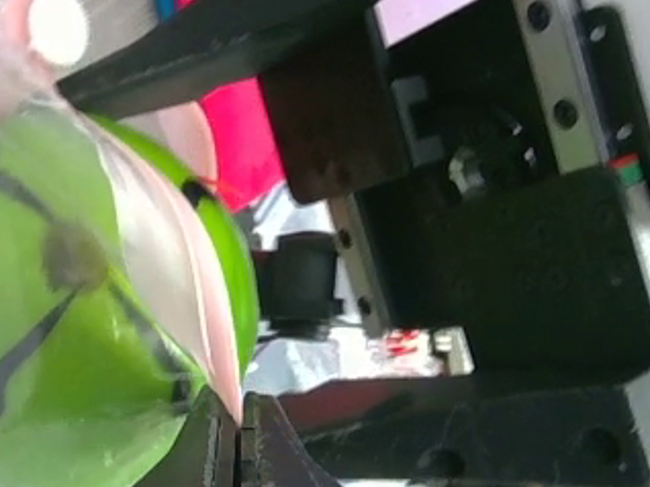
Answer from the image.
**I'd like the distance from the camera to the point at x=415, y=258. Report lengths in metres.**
0.218 metres.

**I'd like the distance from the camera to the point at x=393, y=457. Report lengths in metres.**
0.172 metres.

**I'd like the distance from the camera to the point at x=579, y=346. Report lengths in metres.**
0.169 metres.

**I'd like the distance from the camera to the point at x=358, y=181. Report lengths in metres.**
0.206 metres.

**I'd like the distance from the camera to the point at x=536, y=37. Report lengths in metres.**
0.166 metres.

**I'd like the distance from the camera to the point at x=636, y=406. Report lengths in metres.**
0.151 metres.

